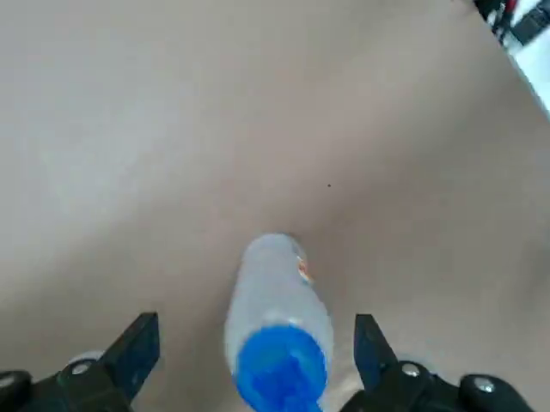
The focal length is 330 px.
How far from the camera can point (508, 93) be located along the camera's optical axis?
454mm

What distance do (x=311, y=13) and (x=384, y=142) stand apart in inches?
7.64

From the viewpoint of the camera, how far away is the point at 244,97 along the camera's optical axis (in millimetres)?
435

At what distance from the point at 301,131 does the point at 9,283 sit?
1.446 feet

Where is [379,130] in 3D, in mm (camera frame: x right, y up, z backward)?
(139, 108, -450)

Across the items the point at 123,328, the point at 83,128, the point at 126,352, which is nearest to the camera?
the point at 126,352

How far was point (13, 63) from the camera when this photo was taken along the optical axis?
414mm

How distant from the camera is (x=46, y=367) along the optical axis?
0.46 m

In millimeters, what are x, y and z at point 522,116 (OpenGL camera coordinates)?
(342, 131, -458)

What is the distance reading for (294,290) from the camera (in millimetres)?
260

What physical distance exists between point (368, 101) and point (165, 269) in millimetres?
356

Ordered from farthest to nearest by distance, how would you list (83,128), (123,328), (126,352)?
(123,328)
(83,128)
(126,352)

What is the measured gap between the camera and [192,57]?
0.43 meters

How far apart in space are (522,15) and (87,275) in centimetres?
68.5

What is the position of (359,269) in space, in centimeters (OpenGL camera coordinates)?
(11.7, -8.4, -47.1)

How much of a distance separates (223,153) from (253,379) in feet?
1.02

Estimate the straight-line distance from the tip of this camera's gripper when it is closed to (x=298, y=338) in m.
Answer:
0.06

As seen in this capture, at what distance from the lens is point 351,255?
1.534 ft

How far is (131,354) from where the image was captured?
0.373ft

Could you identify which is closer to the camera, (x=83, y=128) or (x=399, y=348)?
(x=83, y=128)

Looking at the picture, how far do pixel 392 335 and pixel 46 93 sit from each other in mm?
572

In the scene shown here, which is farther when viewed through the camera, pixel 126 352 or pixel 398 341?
pixel 398 341

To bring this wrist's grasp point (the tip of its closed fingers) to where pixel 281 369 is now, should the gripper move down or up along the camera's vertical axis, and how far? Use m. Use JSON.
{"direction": "down", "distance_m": 0.039}

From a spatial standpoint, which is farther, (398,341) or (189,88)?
(398,341)

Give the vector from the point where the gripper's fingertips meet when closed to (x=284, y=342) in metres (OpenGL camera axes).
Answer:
(0.013, -0.028, -0.043)

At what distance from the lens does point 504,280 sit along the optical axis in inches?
19.04

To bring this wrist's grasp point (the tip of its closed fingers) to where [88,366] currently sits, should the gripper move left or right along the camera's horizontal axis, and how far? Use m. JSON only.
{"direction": "left", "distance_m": 0.048}
